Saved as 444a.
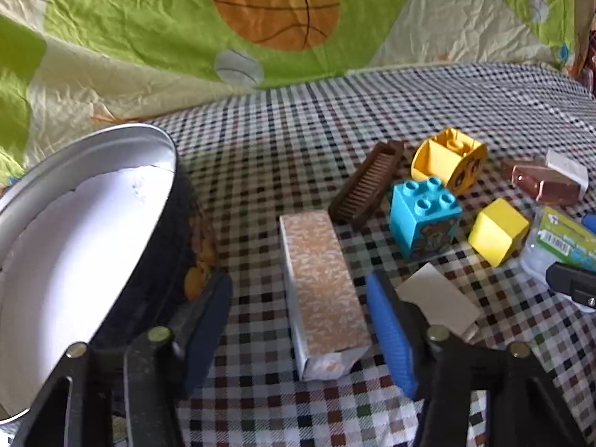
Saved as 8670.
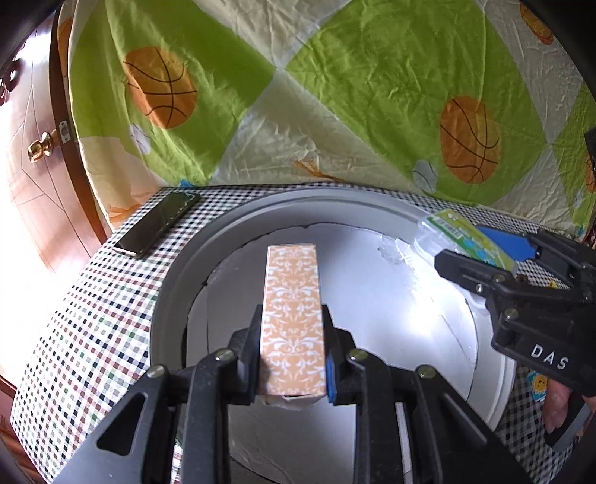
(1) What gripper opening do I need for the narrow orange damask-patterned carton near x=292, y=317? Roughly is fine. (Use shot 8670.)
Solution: 1 in
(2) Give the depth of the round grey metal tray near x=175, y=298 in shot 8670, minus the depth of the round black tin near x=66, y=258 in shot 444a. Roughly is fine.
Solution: -2 in
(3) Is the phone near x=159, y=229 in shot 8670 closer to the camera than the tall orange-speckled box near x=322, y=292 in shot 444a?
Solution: Nope
